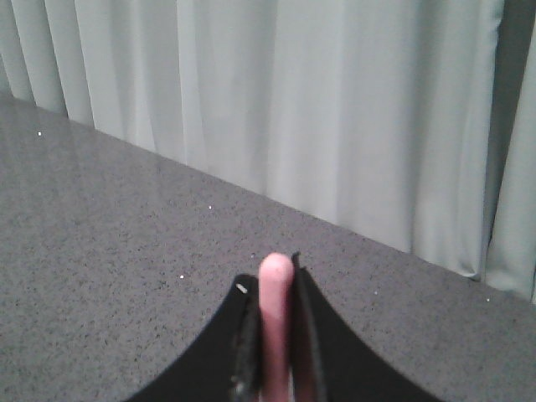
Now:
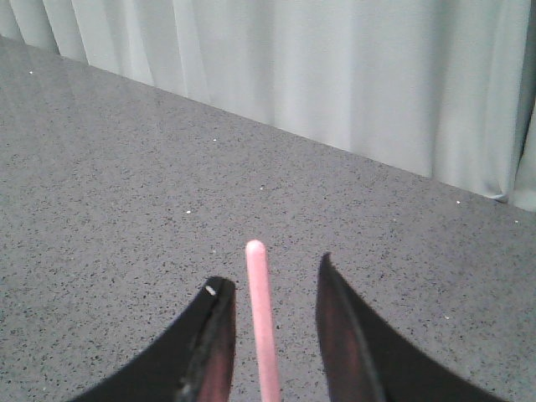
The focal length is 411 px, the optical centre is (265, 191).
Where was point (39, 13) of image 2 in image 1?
[53, 80]
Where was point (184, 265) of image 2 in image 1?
[175, 330]
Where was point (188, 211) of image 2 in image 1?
[182, 276]
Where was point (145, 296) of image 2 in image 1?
[136, 359]
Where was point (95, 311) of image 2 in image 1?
[87, 373]
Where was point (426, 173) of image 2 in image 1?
[406, 249]
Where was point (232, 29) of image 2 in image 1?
[232, 109]
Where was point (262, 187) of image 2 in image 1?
[253, 255]
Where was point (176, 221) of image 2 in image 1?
[169, 285]
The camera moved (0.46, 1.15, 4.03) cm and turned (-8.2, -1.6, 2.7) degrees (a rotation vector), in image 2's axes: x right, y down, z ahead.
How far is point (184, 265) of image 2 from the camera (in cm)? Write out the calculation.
Same point in image 1: (175, 330)
Lens distortion: small
Without the rotation = (175, 330) rotated by (8.2, 1.6, -2.7) degrees = (195, 270)
Shift in x = 195 − 184 = 11 px
Pixels from centre = 195 − 265 = -70 px
Depth = (focal length × move right − pixels from centre × move ahead) ÷ shift = (411 × 0.46 − (-70) × 4.03) ÷ 11 = (189.06 − (-282.1)) ÷ 11 = 471.16 ÷ 11 = 42.8 cm
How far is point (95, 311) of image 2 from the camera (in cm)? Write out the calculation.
Same point in image 1: (87, 373)
Lens distortion: small
Without the rotation = (87, 373) rotated by (8.2, 1.6, -2.7) degrees = (116, 312)
Shift in x = 116 − 95 = 21 px
Pixels from centre = 116 − 265 = -149 px
Depth = (focal length × move right − pixels from centre × move ahead) ÷ shift = (411 × 0.46 − (-149) × 4.03) ÷ 21 = (189.06 − (-600.47)) ÷ 21 = 789.53 ÷ 21 = 37.6 cm
